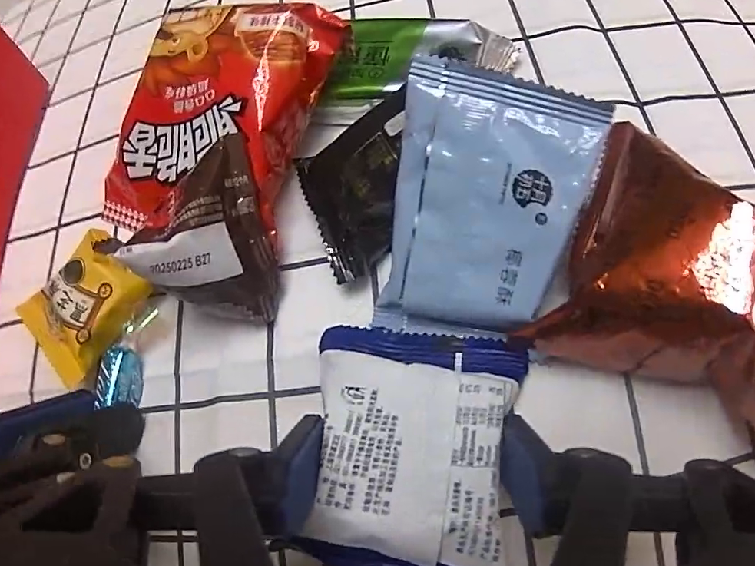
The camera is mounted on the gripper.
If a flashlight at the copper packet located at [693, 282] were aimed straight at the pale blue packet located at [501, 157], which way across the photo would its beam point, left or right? Left.
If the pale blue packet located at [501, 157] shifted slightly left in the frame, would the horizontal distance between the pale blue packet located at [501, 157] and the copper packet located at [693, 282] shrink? No.
